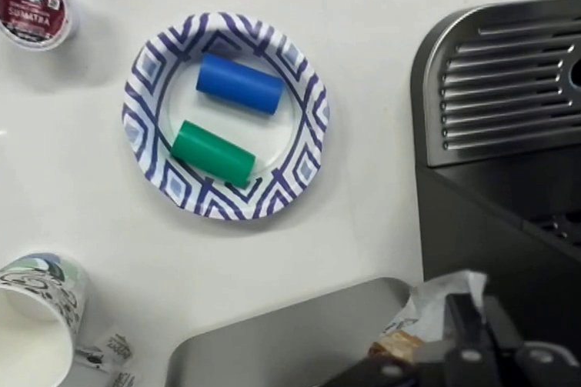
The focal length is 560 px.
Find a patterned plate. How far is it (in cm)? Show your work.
Position in the image: (218, 32)
Edge pixels: (125, 96), (323, 135)
Size in the image = sqrt((323 - 125)**2 + (135 - 96)**2) = 202 px
Actual size ~ 14.5 cm
Depth = focal length * actual size / size in the image = 560 * 14.5 / 202 = 40.2 cm
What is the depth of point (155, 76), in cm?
41.1
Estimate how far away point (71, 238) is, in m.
0.460
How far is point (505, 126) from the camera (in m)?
0.473
